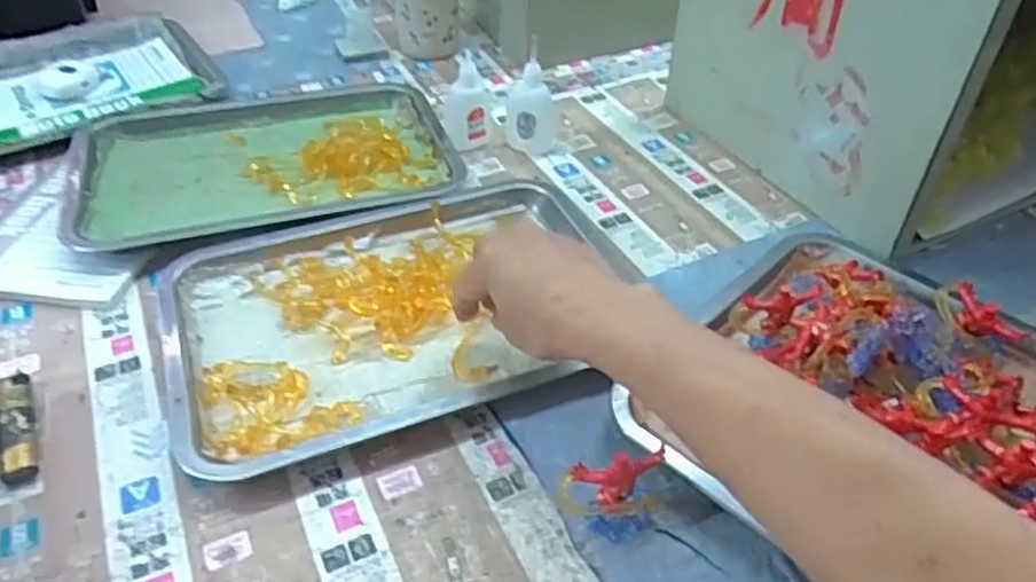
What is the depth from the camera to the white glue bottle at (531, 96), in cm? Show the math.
Edges: (532, 36), (531, 157)
Actual span across the view ≈ 10.8 cm
Span in the image = √((532 − 531)² + (157 − 36)²) = 121 px
Focal length ≈ 740 px
Depth = focal length × actual span ÷ span in the image = 740 × 10.8 ÷ 121 = 66.0 cm
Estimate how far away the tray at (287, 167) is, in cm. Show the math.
Edges: (63, 199), (447, 134)
Actual span across the view ≈ 33.7 cm
Span in the image = √((447 − 63)² + (199 − 134)²) = 389 px
Depth = focal length × actual span ÷ span in the image = 740 × 33.7 ÷ 389 = 64.1 cm
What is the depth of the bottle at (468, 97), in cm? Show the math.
Edges: (459, 55), (471, 150)
Actual span across the view ≈ 8.6 cm
Span in the image = √((471 − 459)² + (150 − 55)²) = 96 px
Depth = focal length × actual span ÷ span in the image = 740 × 8.6 ÷ 96 = 66.3 cm
